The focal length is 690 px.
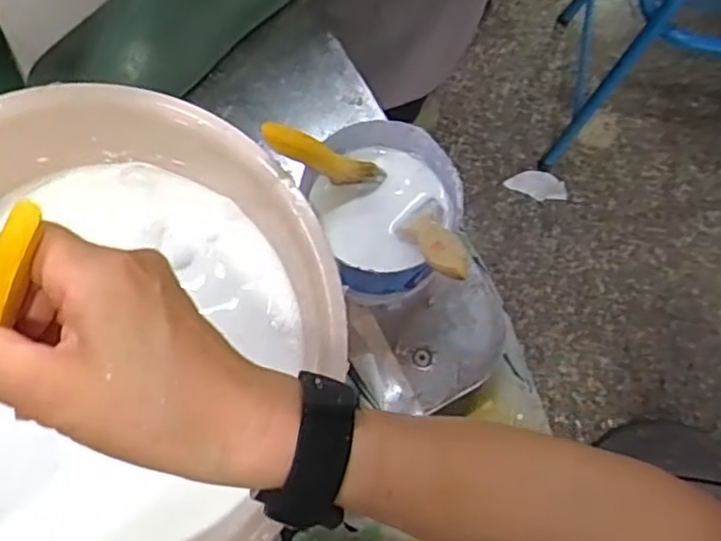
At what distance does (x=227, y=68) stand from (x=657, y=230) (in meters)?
1.000

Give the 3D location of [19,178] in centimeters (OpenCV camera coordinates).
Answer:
(-23.0, -6.2, 46.1)

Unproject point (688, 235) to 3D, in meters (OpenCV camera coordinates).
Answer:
(0.618, -0.065, 1.300)

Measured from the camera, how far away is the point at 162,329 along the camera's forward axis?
0.247 m

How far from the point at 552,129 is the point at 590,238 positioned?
0.770 feet

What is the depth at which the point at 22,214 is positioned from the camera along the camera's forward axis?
0.242 m

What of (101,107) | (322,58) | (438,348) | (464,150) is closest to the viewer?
(101,107)

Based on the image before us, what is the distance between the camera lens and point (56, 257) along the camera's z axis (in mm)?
245

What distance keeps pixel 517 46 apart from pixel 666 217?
1.500 ft

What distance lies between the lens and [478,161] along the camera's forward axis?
1.343 m

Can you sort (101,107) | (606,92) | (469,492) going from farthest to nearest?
(606,92)
(101,107)
(469,492)

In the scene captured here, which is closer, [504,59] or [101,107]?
[101,107]

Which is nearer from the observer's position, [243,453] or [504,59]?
[243,453]

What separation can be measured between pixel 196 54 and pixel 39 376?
0.367 m

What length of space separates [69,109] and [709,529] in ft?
1.342

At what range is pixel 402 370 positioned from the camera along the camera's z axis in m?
0.506

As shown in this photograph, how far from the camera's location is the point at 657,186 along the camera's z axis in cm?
131.6

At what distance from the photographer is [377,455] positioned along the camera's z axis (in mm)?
260

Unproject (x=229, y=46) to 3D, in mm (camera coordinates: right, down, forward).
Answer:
(-106, -182, 557)

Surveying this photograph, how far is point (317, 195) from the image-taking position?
1.551ft

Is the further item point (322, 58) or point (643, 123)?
point (643, 123)

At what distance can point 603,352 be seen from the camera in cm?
122.7

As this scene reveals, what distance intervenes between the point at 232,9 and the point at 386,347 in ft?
0.936
